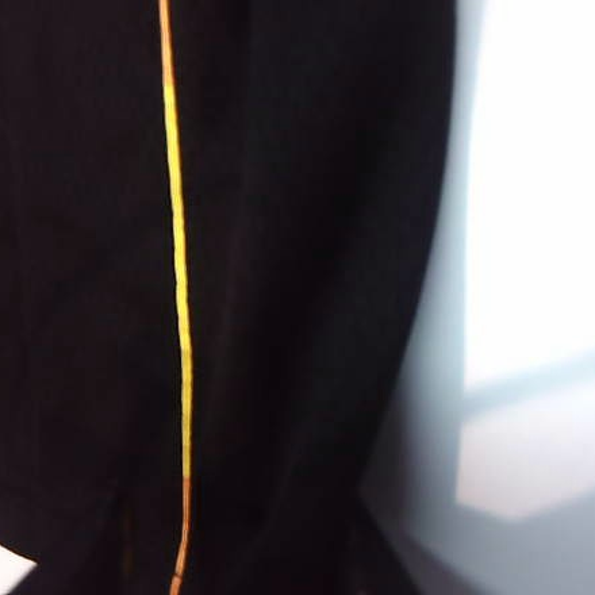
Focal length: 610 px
Q: Whether the piping at pixel (180, 286) is to the gripper's right.
A: no
Q: Tell me how far into the scene the piping at pixel (180, 286) sits, measured from the camera. Report lengths in centimetres. Number only.
A: 13.3
